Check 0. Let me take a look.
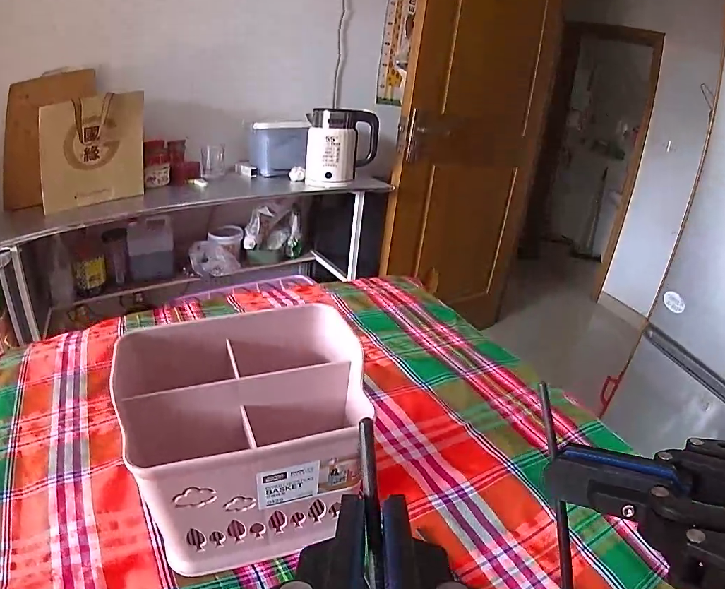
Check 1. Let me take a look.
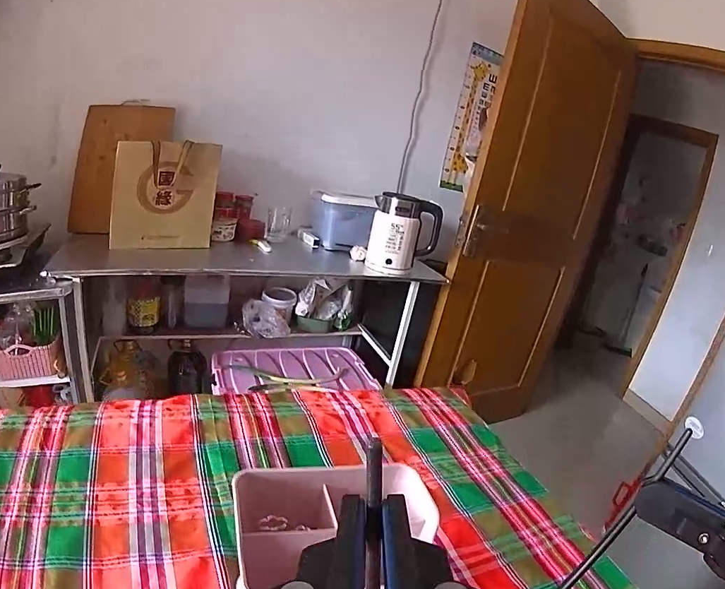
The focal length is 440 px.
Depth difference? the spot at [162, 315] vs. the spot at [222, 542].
1.06 m
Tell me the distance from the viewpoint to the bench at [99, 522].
0.35 m
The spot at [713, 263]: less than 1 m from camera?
no
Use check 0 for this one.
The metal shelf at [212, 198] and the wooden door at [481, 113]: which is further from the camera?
the wooden door
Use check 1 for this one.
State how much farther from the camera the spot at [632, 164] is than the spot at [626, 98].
1.50 m
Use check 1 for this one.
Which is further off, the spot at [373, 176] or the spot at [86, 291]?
the spot at [373, 176]
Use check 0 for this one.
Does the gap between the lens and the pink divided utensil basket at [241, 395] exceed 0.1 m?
yes
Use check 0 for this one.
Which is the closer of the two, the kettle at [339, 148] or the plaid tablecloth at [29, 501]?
the plaid tablecloth
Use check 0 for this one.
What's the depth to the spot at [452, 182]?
1.54 m
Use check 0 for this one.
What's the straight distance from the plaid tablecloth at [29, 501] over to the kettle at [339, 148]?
1.15 m
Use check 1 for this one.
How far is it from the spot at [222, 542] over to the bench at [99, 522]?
0.14 m
